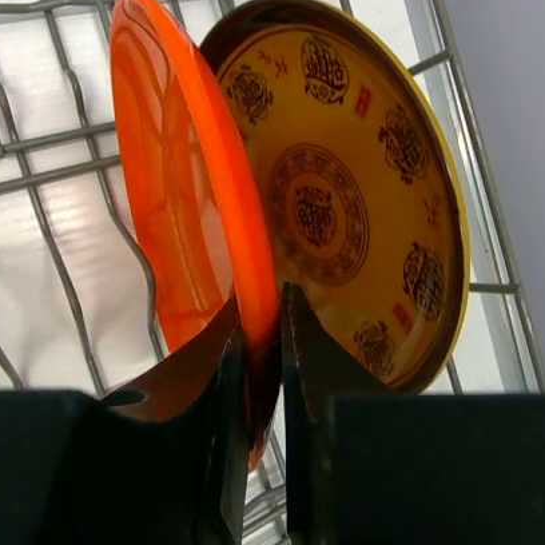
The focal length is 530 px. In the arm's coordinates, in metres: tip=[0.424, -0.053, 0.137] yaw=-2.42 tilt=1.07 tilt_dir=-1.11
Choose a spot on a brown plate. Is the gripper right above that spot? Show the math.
Brown plate: at (353, 197)
Spot straight below the gripper: (269, 296)
Error right in the picture ≈ 0.038 m
Error up in the picture ≈ 0.034 m
Picture right, in the arm's axes = (cos(yaw), sin(yaw)) = (cos(-2.42), sin(-2.42)) = (-0.751, -0.661)
Picture up, in the arm's axes = (-sin(yaw), cos(yaw)) = (0.661, -0.751)
Move = error right * picture right + error up * picture up = 0.038 * (-0.751, -0.661) + 0.034 * (0.661, -0.751) = (-0.006, -0.051) m
Goal = tip + move = (0.424, -0.053) + (-0.006, -0.051) = (0.418, -0.104) m
Distance to move = sqrt((-0.006)^2 + (-0.051)^2) = 0.051 m
Lined up (within 0.02 m)? 0.051 >= 0.02, so no
